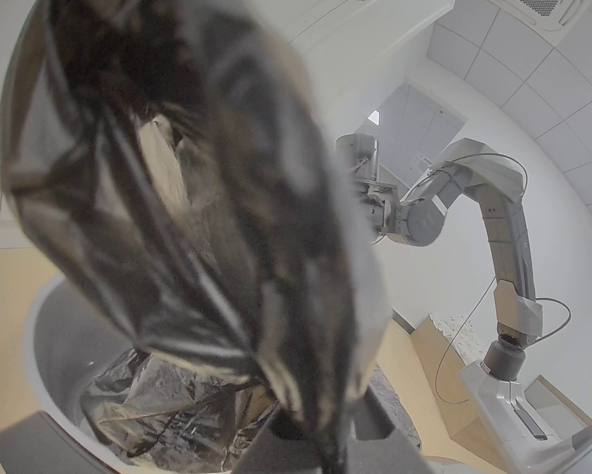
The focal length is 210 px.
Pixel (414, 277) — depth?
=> 2.03 m.
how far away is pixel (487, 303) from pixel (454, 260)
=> 0.62 m.
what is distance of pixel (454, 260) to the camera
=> 1.86 m.
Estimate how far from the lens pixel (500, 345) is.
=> 0.28 m.
